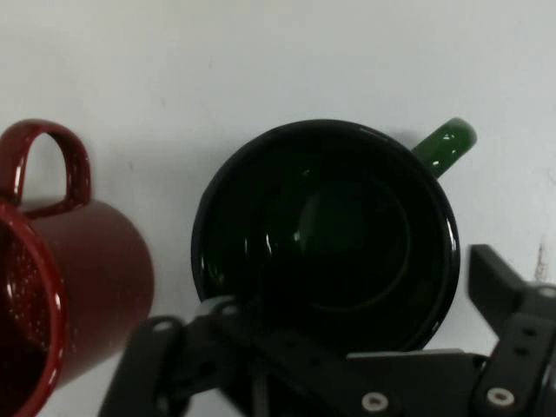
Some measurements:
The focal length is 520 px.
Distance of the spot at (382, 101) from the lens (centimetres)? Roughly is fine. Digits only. 25
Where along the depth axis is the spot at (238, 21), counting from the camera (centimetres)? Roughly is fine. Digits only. 26
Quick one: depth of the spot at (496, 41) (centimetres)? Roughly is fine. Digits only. 24
